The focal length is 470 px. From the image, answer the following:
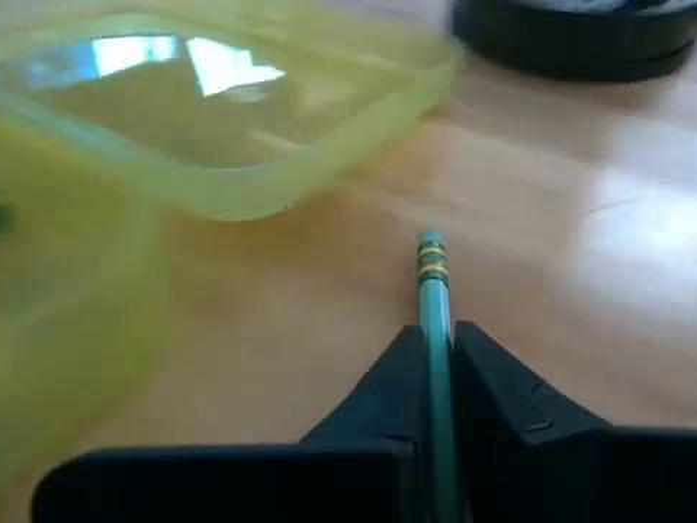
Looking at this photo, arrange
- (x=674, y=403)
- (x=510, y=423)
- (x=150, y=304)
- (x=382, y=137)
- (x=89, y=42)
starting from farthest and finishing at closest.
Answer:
1. (x=89, y=42)
2. (x=382, y=137)
3. (x=150, y=304)
4. (x=674, y=403)
5. (x=510, y=423)

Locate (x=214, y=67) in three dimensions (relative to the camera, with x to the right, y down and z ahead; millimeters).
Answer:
(-65, -95, 236)

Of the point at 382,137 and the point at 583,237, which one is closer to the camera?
the point at 583,237

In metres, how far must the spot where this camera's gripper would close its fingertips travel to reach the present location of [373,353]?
0.018

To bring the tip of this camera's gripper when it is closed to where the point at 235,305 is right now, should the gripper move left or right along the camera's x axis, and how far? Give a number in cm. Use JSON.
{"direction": "left", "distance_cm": 5.1}

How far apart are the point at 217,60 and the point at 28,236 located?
131 millimetres

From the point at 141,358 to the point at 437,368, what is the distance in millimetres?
77

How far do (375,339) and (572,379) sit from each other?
50 mm

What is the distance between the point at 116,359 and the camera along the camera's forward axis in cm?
12.3

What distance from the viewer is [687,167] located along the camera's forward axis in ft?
0.523

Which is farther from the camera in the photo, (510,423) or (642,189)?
(642,189)

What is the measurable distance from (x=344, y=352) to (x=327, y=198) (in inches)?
2.39

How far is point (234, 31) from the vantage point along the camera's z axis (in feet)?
0.869

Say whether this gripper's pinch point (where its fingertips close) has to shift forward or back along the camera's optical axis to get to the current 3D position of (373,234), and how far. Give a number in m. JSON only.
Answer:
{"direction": "forward", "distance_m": 0.041}

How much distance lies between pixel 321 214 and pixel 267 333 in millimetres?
48

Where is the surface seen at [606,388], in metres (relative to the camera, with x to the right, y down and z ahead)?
(0.062, 0.030, 0.107)

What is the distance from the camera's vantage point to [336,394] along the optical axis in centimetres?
11.3

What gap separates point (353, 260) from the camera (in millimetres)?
141

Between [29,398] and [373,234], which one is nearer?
[29,398]

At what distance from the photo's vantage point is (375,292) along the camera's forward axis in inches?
5.23

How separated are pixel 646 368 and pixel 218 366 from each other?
0.106 metres

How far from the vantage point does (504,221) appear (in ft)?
0.487

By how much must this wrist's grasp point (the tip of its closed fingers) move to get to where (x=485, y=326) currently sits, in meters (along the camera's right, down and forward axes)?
(0.016, -0.002, 0.014)

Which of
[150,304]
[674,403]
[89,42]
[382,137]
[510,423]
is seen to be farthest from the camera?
[89,42]

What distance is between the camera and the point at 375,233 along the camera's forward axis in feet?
0.488

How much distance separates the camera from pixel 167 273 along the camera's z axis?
0.142 m

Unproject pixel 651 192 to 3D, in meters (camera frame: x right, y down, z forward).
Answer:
(0.104, -0.024, 0.152)
